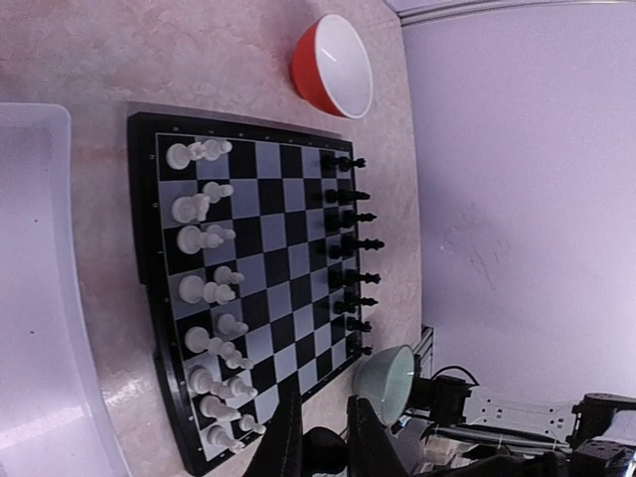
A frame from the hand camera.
depth reading for the spot at 425,337: 30.1 inches
estimated depth of the spot at 203,407: 9.3 inches
measured depth of the spot at 510,50: 23.4 inches
lens-to-spot at 57,139 distance: 6.4 inches
dist the spot at 154,430 to the spot at 57,139: 8.4 inches
